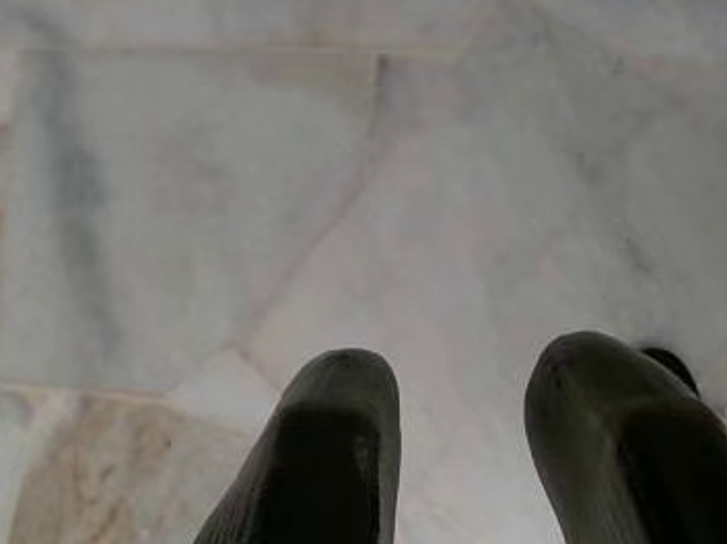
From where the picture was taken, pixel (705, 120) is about 667 millimeters away.
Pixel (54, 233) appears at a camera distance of 818 millimeters.
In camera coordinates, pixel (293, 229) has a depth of 750 millimeters.
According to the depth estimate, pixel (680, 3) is 682 millimeters from the camera.
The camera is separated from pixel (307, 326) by 739 millimeters.
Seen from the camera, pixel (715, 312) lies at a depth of 651 millimeters.
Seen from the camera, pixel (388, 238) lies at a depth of 726 millimeters.
